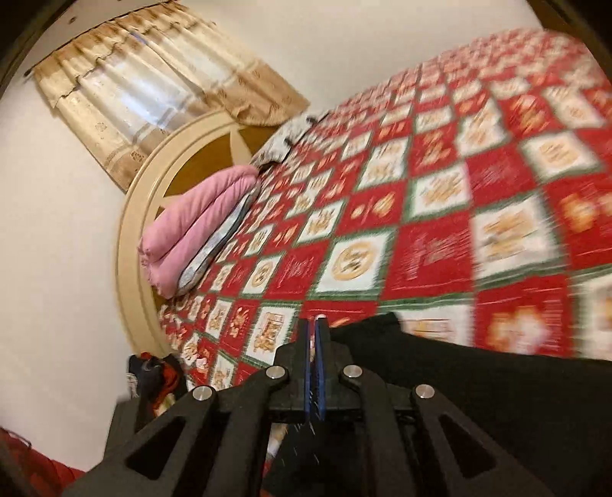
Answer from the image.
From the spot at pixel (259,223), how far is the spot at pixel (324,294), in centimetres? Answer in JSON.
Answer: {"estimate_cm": 39.2}
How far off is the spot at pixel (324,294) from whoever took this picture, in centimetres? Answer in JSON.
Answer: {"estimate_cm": 25.5}
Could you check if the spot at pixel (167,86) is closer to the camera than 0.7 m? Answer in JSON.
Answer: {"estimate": false}
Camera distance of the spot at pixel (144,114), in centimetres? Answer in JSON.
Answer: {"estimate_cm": 87.8}
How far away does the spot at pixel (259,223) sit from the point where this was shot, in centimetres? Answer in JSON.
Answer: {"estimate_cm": 59.3}
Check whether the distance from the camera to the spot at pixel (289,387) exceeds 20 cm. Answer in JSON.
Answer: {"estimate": false}
